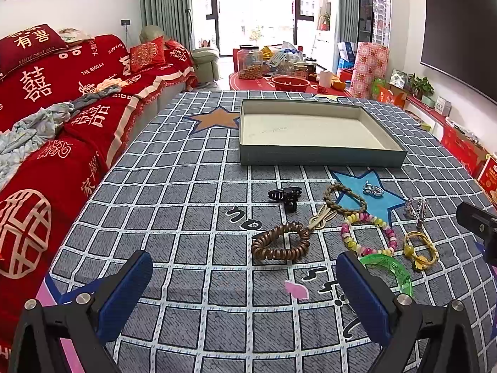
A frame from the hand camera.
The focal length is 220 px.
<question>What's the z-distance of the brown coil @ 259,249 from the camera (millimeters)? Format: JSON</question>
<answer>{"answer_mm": 197}</answer>
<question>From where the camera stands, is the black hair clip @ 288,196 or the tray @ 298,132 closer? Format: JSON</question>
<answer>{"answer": "black hair clip"}</answer>
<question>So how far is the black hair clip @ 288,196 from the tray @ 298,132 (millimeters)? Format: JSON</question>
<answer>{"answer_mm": 191}</answer>
